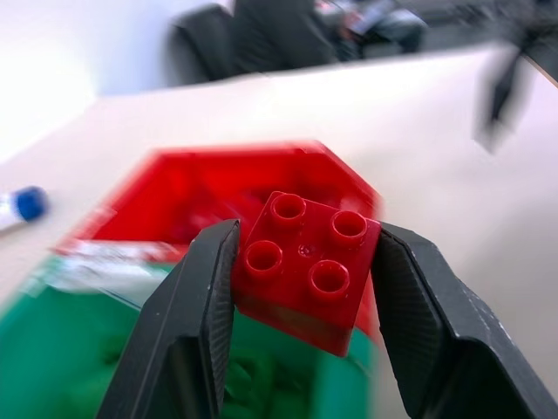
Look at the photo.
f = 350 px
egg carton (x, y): No egg carton in view
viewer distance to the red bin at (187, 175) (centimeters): 29.5
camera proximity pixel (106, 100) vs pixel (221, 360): pixel (221, 360)
